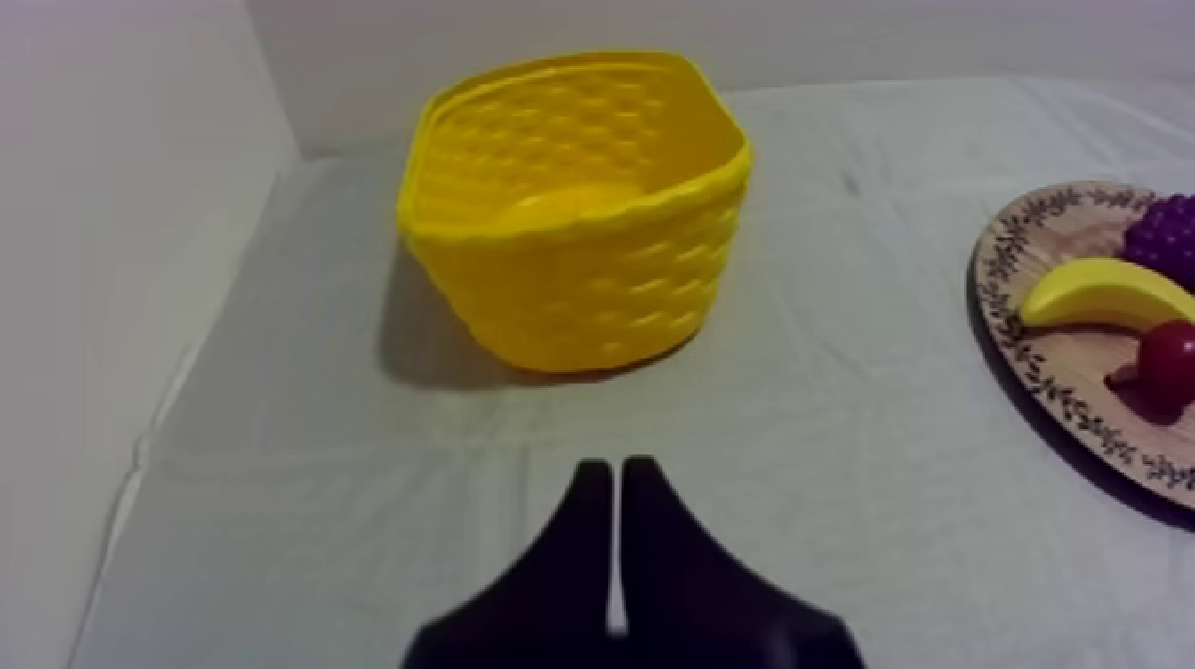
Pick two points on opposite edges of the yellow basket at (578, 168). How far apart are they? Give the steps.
Actual size ≈ 17.4 cm
Opposite edges: (399, 219), (738, 206)
Size in the image = sqrt((738 - 399)^2 + (219 - 206)^2) = 339 px
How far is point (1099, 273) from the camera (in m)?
0.34
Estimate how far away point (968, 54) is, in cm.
62.1
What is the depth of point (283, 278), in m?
0.53
